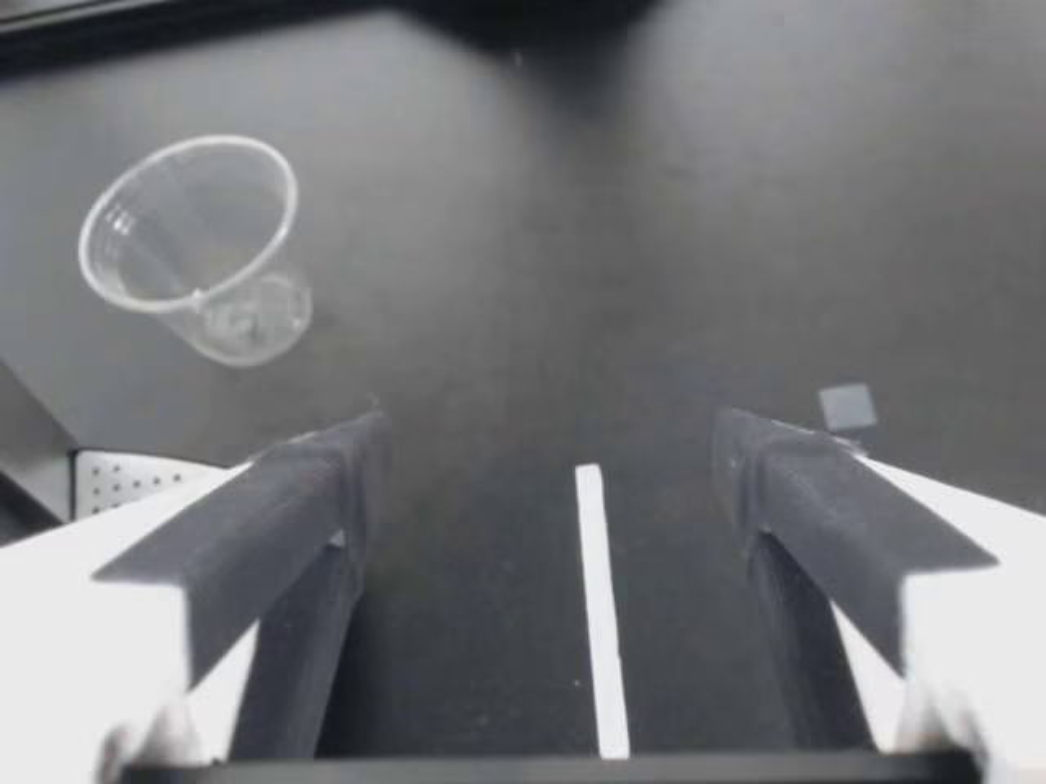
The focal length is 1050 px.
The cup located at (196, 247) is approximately 0.082 m in width.
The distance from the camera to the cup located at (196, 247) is 0.474 m.
